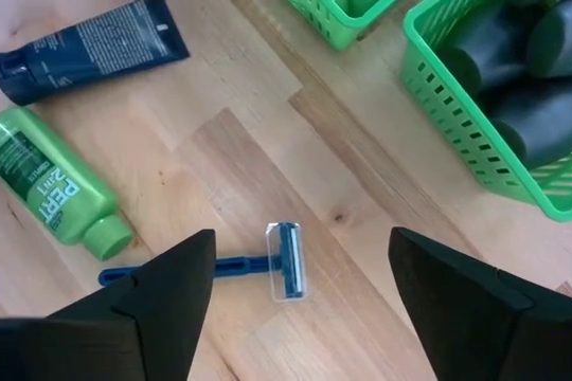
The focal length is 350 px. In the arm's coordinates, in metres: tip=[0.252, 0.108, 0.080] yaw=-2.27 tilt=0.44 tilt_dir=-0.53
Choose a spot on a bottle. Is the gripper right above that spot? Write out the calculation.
Bottle: at (64, 194)
Going straight down, the gripper lands at: (309, 232)
Error right in the image ≈ -0.129 m
Error up in the image ≈ 0.021 m
Image right, in the arm's axes = (cos(yaw), sin(yaw)) = (cos(-2.27), sin(-2.27)) = (-0.644, -0.765)
Image up, in the arm's axes = (-sin(yaw), cos(yaw)) = (0.765, -0.644)
Move = error right × image right + error up × image up = -0.129 × (-0.644, -0.765) + 0.021 × (0.765, -0.644) = (0.099, 0.085) m
Goal = tip + move = (0.252, 0.108) + (0.099, 0.085) = (0.351, 0.193) m
Length of the move = √(0.099² + 0.085²) = 0.130 m
Lined up (within 0.02 m)? 0.130 ≥ 0.02, so no
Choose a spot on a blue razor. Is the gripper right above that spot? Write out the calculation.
Blue razor: at (283, 262)
Going straight down, the gripper lands at: (309, 232)
Error right in the image ≈ -0.014 m
Error up in the image ≈ -0.016 m
Image right, in the arm's axes = (cos(yaw), sin(yaw)) = (cos(-2.27), sin(-2.27)) = (-0.644, -0.765)
Image up, in the arm's axes = (-sin(yaw), cos(yaw)) = (0.765, -0.644)
Move = error right × image right + error up × image up = -0.014 × (-0.644, -0.765) + (-0.016) × (0.765, -0.644) = (-0.003, 0.021) m
Goal = tip + move = (0.252, 0.108) + (-0.003, 0.021) = (0.249, 0.129) m
Length of the move = √((-0.003)² + 0.021²) = 0.021 m
Lined up (within 0.02 m)? 0.021 ≥ 0.02, so no
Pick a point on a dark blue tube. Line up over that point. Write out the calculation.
Dark blue tube: at (125, 41)
Going straight down, the gripper lands at: (309, 232)
Error right in the image ≈ -0.107 m
Error up in the image ≈ 0.112 m
Image right, in the arm's axes = (cos(yaw), sin(yaw)) = (cos(-2.27), sin(-2.27)) = (-0.644, -0.765)
Image up, in the arm's axes = (-sin(yaw), cos(yaw)) = (0.765, -0.644)
Move = error right × image right + error up × image up = -0.107 × (-0.644, -0.765) + 0.112 × (0.765, -0.644) = (0.155, 0.010) m
Goal = tip + move = (0.252, 0.108) + (0.155, 0.010) = (0.407, 0.118) m
Length of the move = √(0.155² + 0.010²) = 0.155 m
Lined up already (within 0.02 m)? 0.155 ≥ 0.02, so no
